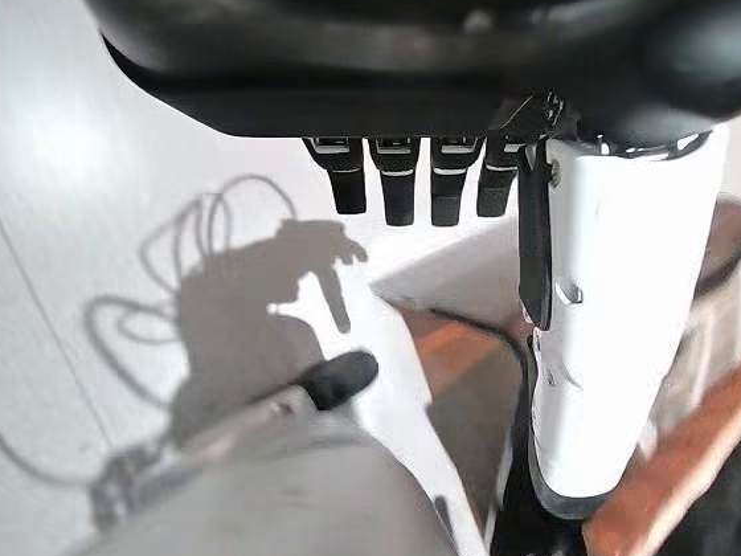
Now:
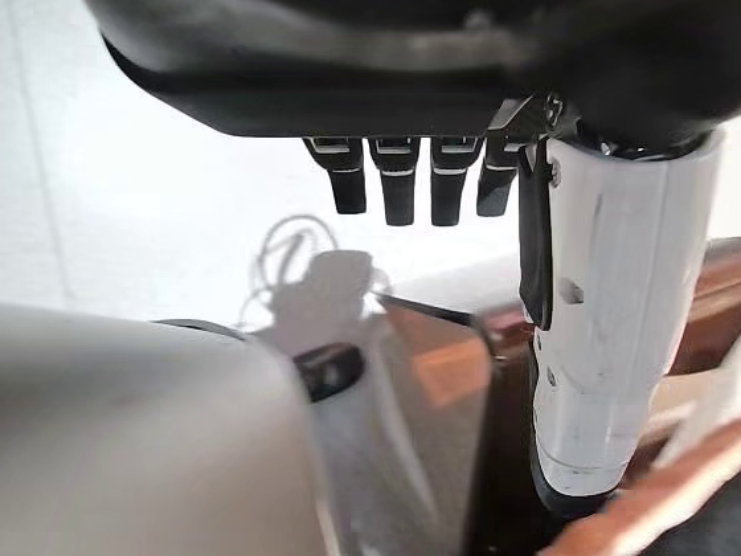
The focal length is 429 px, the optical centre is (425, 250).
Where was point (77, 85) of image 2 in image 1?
[8, 127]
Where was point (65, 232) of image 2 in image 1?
[38, 293]
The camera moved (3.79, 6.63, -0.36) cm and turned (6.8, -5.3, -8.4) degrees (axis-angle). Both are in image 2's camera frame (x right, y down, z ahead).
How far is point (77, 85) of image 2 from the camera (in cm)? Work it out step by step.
Same point in image 1: (8, 127)
Lens distortion: small
With the camera's turn undone = (8, 127) rotated by (-6.8, 5.3, 8.4) degrees = (106, 138)
Parallax in y = 138 - 85 = 53 px
Pixels from centre = 138 - 250 = -112 px
Depth = (focal length * move down - pixels from centre * move ahead) / parallax = (429 * 6.63 - (-112) * (-0.36)) / 53 = (2844.27 - 40.32) / 53 = 2803.95 / 53 = 52.9 cm
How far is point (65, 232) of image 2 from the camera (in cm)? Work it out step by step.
Same point in image 1: (38, 293)
Lens distortion: small
With the camera's turn undone = (38, 293) rotated by (-6.8, 5.3, 8.4) degrees = (95, 289)
Parallax in y = 289 - 232 = 57 px
Pixels from centre = 289 - 250 = 39 px
Depth = (focal length * move down - pixels from centre * move ahead) / parallax = (429 * 6.63 - 39 * (-0.36)) / 57 = (2844.27 - (-14.04)) / 57 = 2858.31 / 57 = 50.1 cm
